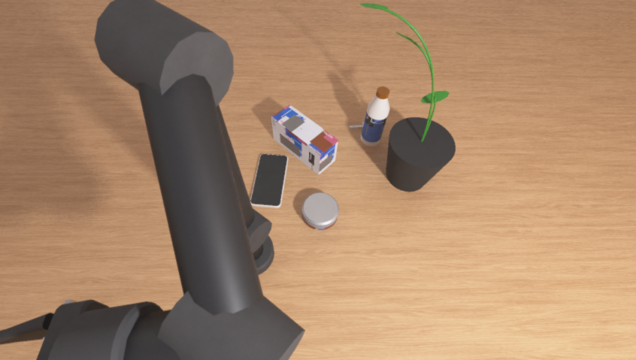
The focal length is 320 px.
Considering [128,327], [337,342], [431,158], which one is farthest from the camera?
[431,158]

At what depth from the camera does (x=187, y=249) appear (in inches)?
8.98

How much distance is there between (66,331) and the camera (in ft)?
0.771

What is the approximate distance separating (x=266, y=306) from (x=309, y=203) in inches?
19.43

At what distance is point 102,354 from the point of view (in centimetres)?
21.9

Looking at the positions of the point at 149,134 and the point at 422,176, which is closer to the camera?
the point at 149,134

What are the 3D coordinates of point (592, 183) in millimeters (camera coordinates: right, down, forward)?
(723, 8, 841)

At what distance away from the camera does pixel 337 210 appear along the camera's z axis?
726mm

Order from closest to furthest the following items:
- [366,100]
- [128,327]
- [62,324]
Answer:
[128,327]
[62,324]
[366,100]

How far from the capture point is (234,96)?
3.154ft

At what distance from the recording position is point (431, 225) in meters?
0.753

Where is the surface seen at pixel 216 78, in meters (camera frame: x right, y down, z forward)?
(-0.087, -0.088, 0.277)

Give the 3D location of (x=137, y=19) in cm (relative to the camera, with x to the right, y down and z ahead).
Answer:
(-13.5, -12.1, 24.1)

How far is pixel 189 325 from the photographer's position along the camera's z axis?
0.218m

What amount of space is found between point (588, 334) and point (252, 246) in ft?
2.243

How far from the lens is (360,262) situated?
69.7cm

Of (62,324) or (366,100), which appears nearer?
(62,324)

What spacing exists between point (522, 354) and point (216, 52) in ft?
2.409

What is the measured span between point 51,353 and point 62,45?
1204 millimetres

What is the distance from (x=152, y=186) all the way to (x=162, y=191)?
0.609 metres

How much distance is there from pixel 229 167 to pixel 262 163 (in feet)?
1.849

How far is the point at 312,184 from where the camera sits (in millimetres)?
802
